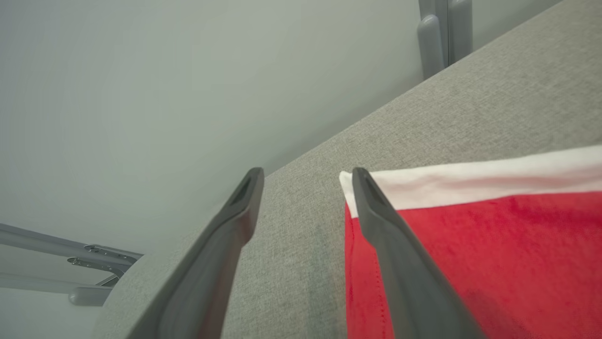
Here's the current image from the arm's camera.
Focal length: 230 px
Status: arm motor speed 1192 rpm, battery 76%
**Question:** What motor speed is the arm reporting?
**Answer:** The arm is reporting a motor speed of 1192 rpm.

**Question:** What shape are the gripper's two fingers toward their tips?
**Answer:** Narrow and tapered

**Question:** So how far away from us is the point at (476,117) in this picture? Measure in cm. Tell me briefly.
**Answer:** Somewhere near 14.5 centimeters.

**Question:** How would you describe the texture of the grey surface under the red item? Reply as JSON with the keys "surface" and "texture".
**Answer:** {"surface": "grey tabletop", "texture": "finely speckled"}

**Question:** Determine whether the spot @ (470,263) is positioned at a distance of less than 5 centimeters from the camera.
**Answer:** No.

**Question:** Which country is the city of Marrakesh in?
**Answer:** Morocco

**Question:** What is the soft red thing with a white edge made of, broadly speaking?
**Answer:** Cloth or fabric

